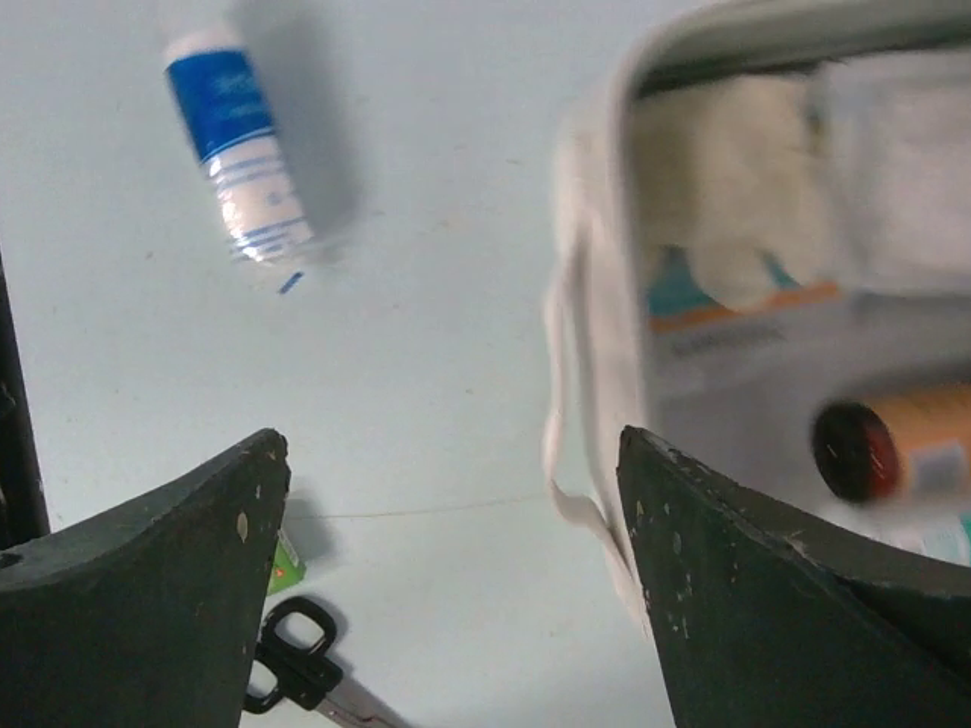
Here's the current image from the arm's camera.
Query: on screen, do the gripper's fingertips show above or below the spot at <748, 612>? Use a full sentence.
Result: In the shot, the gripper's fingertips are above the spot at <748, 612>.
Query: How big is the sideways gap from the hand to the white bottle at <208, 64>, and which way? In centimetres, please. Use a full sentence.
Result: I need to move sideways to line up with the white bottle at <208, 64>, and the move is 8.8 centimetres to the left.
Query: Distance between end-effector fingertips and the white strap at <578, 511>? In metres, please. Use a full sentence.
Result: The straight-line distance between the gripper tips and the white strap at <578, 511> is 0.112 metres.
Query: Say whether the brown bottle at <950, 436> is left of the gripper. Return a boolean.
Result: False
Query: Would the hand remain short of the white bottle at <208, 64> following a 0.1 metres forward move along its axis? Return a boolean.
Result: True
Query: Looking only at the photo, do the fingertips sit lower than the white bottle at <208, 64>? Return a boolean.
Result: True.
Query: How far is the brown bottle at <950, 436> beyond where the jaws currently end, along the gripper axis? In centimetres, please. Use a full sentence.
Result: In the gripper's forward direction, the gap from the tips to the brown bottle at <950, 436> measures 6.3 centimetres.
